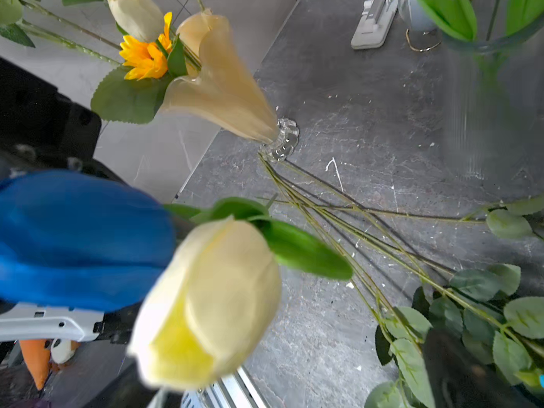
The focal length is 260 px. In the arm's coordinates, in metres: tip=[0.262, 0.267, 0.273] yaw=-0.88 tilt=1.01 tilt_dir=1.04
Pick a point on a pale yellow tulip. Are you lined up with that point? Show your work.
Pale yellow tulip: at (189, 342)
Spot straight below the gripper: (412, 331)
Error right in the picture ~ 0.000 m
Error up in the picture ~ 0.000 m
Picture right, in the arm's axes = (cos(yaw), sin(yaw)) = (cos(-0.88), sin(-0.88)) = (0.637, -0.771)
Picture up, in the arm's axes = (-sin(yaw), cos(yaw)) = (0.771, 0.637)
Move = error right * picture right + error up * picture up = 0.000 * (0.637, -0.771) + 0.000 * (0.771, 0.637) = (0.000, 0.000) m
Goal = tip + move = (0.262, 0.267) + (0.000, 0.000) = (0.262, 0.267) m
Length of the move = sqrt(0.000**2 + 0.000**2) = 0.000 m
Lined up (within 0.02 m)? 0.000 < 0.02, so yes
